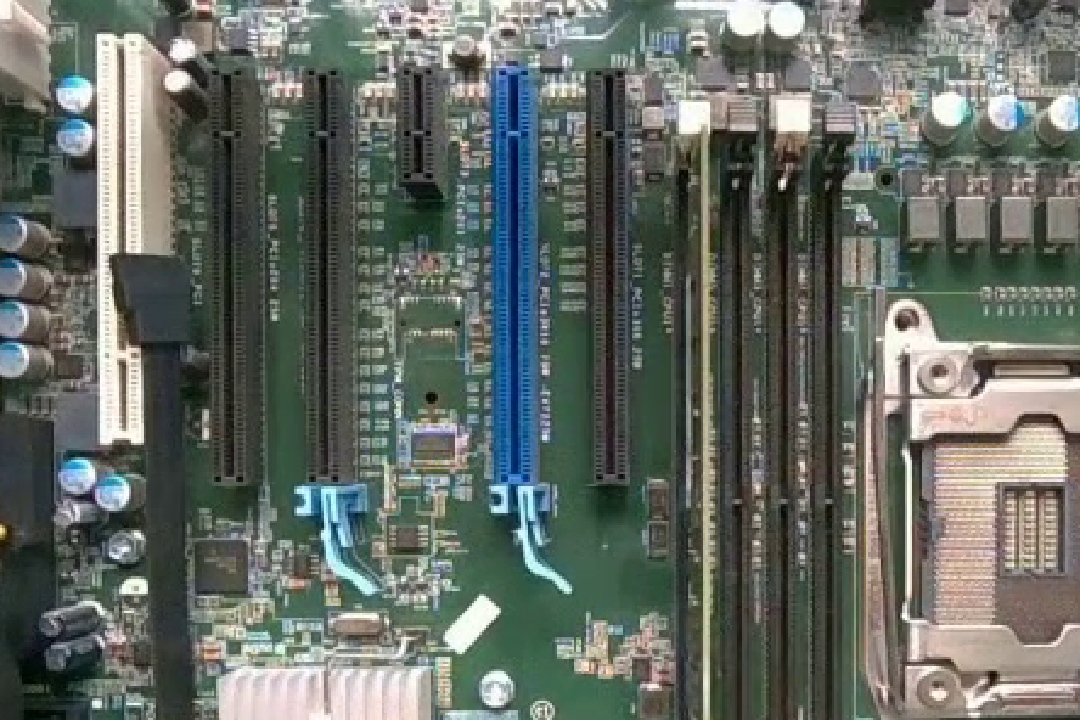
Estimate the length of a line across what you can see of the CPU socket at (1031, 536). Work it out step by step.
Real span ≈ 8.3 cm
Opposite edges: (1029, 347), (1033, 717)
Span in the image = √((1033 - 1029)² + (717 - 347)²) = 370 px
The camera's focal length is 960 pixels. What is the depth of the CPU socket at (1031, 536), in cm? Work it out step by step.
Depth = focal length × real span / span in the image = 960 × 8.3 / 370 = 21.5 cm
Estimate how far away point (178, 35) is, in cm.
21.1
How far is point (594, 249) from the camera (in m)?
0.208
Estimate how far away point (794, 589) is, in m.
0.215
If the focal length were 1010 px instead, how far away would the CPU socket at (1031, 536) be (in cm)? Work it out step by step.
Depth = focal length × real span / span in the image = 1010 × 8.3 / 370 = 22.7 cm
